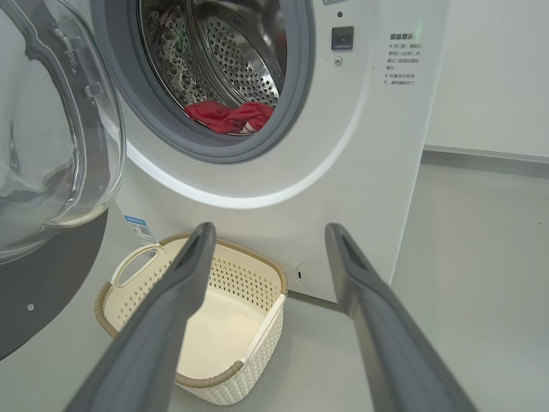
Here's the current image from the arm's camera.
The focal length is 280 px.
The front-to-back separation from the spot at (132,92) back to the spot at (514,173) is 0.412 m.
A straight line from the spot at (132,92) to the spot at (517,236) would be 0.820 m long.
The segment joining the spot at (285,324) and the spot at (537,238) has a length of 0.589 m.
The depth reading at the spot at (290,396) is 0.415 m.
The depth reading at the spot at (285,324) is 0.508 m.
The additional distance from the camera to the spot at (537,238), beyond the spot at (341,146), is 0.305 m.
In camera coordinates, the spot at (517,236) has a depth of 0.640 m.
